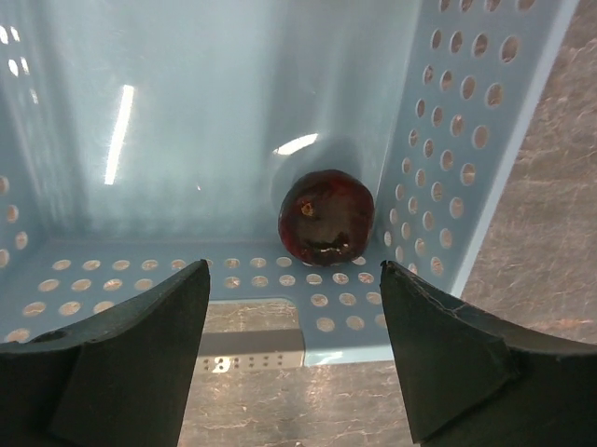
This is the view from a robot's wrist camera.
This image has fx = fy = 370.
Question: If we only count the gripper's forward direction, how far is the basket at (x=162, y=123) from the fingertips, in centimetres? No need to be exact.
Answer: 7

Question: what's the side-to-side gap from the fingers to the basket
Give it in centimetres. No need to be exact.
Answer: 7 to the left

